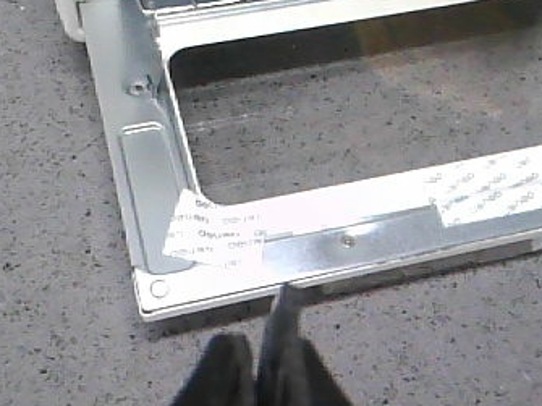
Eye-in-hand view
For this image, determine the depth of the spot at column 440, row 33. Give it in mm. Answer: 421
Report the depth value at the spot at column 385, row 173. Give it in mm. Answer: 368
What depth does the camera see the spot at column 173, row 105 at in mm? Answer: 340
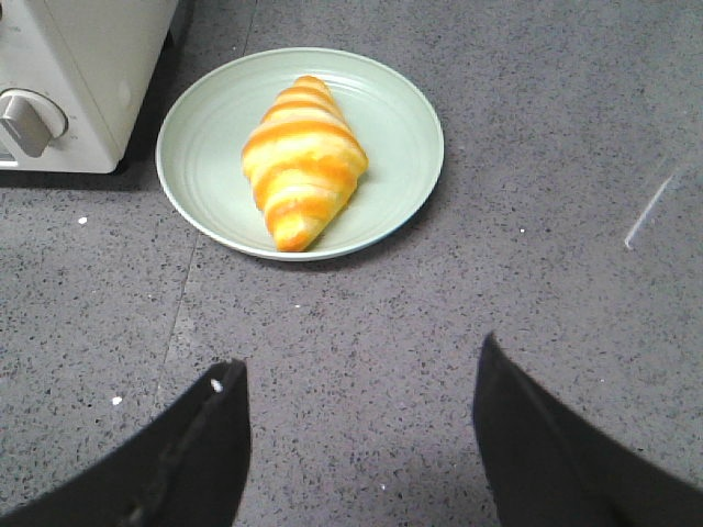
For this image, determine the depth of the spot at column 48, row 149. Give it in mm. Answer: 336
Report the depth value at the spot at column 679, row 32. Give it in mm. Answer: 489
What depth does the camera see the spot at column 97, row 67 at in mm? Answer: 317
